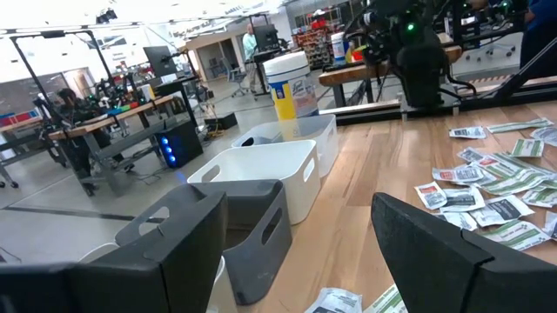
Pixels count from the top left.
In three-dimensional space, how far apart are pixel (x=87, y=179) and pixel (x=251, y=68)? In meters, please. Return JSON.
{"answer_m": 3.571}
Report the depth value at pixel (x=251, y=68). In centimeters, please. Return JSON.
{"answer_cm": 564.8}
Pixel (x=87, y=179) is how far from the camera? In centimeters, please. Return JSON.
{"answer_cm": 325.6}
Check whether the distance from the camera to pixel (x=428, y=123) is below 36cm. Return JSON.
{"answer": false}
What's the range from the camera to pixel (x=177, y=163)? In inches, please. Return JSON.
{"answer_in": 136.5}
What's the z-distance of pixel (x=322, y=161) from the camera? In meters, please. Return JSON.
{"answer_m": 0.516}
